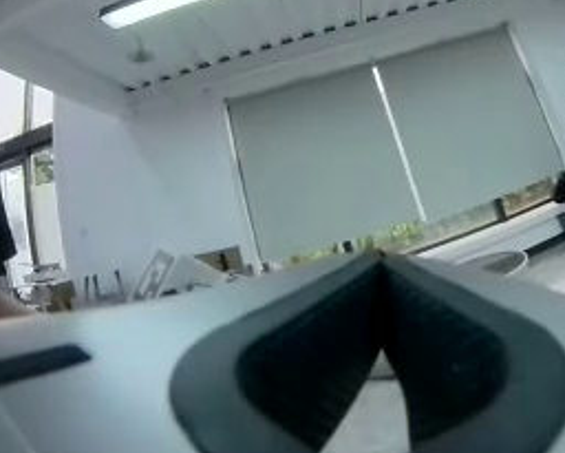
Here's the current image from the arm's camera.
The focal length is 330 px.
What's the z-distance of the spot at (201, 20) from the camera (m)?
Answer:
2.720 m
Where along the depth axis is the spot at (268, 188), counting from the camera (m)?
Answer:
3.875 m
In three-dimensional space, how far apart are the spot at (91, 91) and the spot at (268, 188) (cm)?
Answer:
216.0 cm
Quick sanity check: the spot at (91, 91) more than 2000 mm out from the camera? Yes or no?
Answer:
Yes
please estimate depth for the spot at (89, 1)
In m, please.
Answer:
2.167 m
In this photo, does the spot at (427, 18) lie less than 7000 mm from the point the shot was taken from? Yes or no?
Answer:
Yes
